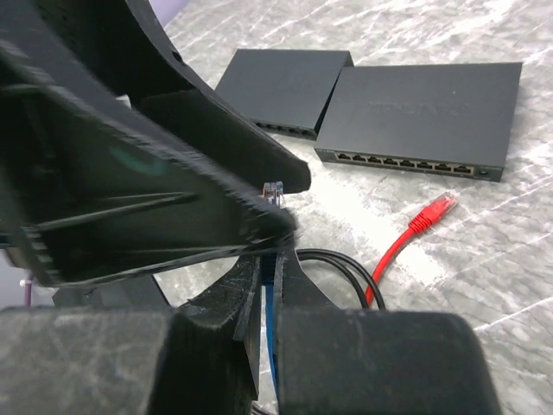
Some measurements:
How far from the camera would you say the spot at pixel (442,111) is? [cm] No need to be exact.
29
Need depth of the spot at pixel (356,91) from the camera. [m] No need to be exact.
0.33
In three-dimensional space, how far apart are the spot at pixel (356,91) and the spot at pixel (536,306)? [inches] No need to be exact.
9
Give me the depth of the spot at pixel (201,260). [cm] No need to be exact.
12
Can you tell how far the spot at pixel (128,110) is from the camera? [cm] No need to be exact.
10
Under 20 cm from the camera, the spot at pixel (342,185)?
No
